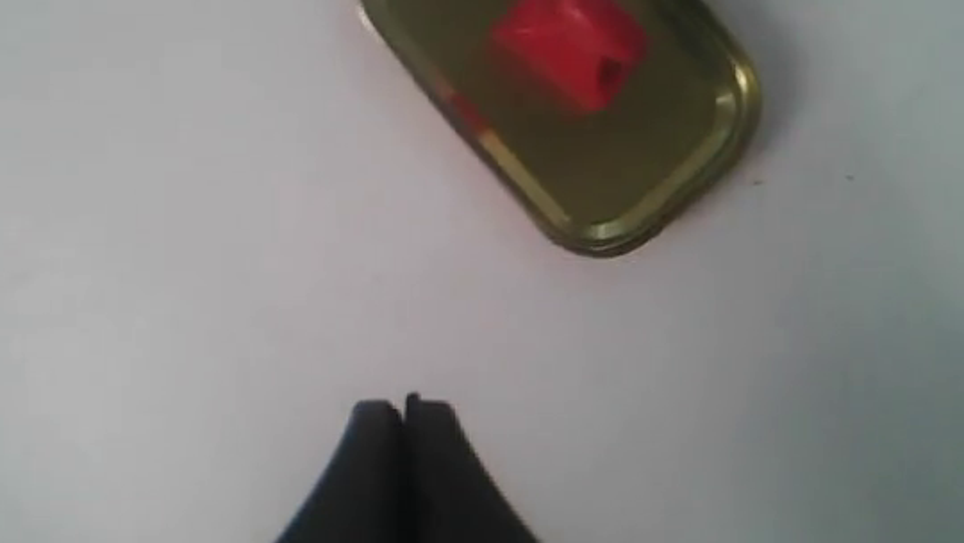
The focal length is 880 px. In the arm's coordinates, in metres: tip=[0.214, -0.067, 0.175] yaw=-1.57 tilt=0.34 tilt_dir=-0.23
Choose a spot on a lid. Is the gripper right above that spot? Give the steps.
Lid: pixel (679, 156)
Going straight down, the gripper lands at: (352, 317)
Error right in the image: about 0.107 m
Error up in the image: about 0.054 m
Image right, in the arm's axes = (cos(yaw), sin(yaw)) = (cos(-1.57), sin(-1.57)) = (0.001, -1.000)
Image up, in the arm's axes = (-sin(yaw), cos(yaw)) = (1.000, 0.001)
Move = error right * image right + error up * image up = 0.107 * (0.001, -1.000) + 0.054 * (1.000, 0.001) = (0.054, -0.107) m
Target = tip + move = (0.214, -0.067) + (0.054, -0.107) = (0.268, -0.174) m
Length of the move = sqrt(0.054^2 + (-0.107)^2) = 0.120 m
Lined up (within 0.02 m)? 0.120 >= 0.02, so no
